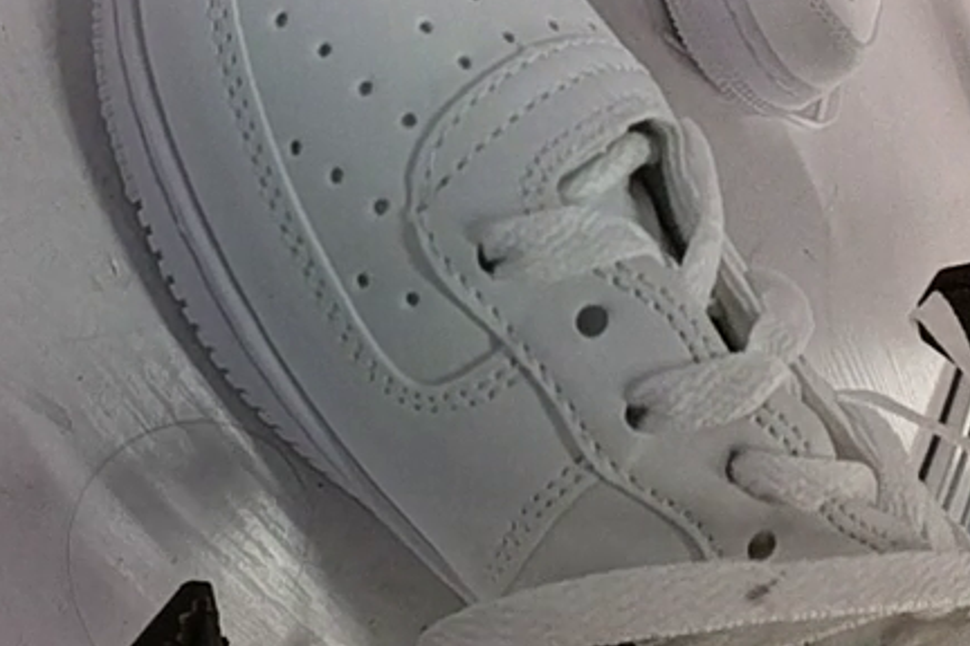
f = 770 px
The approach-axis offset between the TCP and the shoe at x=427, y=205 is 24 millimeters.
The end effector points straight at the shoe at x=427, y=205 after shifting 4 millimeters right and 49 millimeters up.
